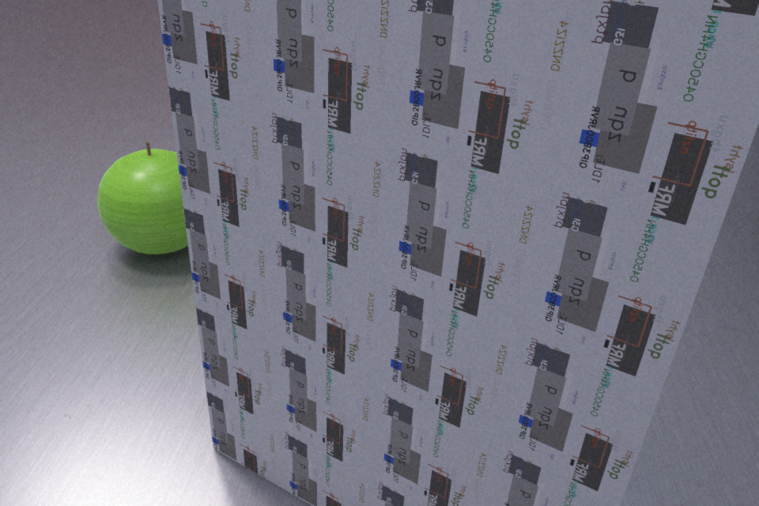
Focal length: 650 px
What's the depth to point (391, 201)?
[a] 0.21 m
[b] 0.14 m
a
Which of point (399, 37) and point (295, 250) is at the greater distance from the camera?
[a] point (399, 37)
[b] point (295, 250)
b
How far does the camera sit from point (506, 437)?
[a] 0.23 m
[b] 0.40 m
a
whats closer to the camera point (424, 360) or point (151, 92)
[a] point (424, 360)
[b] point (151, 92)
a
